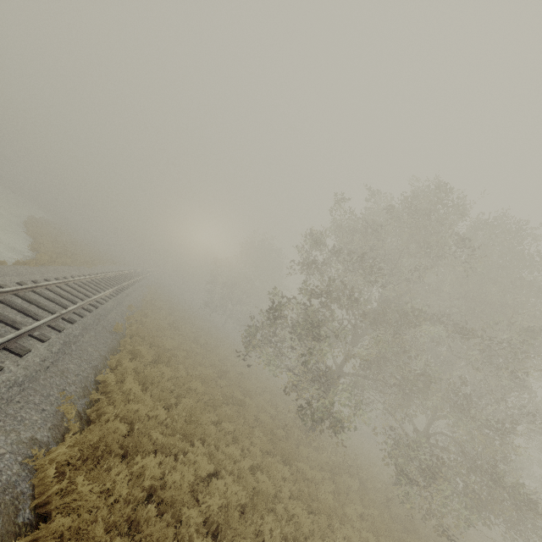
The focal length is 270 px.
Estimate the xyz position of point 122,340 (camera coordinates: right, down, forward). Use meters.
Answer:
(-6.53, 3.07, 11.91)

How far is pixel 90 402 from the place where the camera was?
6.92m

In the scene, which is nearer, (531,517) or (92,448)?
(92,448)

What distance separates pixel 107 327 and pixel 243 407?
7.14m

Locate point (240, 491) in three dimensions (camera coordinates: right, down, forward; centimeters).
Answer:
(-82, 599, 736)

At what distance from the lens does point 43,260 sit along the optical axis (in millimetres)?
15375

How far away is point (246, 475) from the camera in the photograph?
7445 mm

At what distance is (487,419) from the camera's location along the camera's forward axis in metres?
12.0

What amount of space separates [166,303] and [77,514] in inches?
1164

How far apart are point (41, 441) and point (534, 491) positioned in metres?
21.0

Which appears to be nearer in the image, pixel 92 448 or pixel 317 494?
pixel 92 448

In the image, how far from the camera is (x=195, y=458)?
24.3 feet

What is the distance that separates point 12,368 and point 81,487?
3162 mm

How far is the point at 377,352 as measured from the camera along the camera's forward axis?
615 inches

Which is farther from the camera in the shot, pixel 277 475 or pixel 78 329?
pixel 78 329

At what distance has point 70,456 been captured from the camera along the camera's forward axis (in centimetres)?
501

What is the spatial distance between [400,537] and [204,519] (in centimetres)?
865

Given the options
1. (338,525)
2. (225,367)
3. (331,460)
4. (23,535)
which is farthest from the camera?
(225,367)

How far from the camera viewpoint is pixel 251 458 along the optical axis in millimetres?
9242

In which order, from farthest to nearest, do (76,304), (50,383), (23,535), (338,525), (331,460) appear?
(331,460), (76,304), (338,525), (50,383), (23,535)

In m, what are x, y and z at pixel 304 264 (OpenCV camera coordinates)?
(1.85, -0.35, 14.97)

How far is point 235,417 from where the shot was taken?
11102mm
